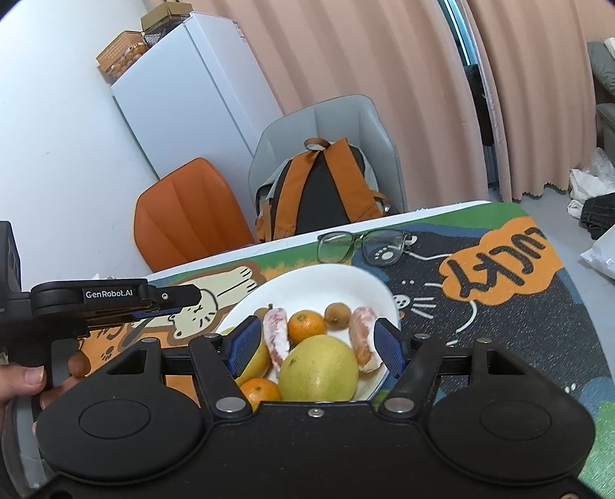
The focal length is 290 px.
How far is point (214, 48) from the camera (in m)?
0.818
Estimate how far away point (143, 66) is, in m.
0.831
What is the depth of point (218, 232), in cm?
111.2
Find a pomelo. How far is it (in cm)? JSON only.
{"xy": [319, 369], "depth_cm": 19.2}
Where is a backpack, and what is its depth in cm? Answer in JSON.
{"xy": [325, 187], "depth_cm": 68.0}
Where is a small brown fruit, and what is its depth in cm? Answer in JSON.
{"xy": [338, 314], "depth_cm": 27.8}
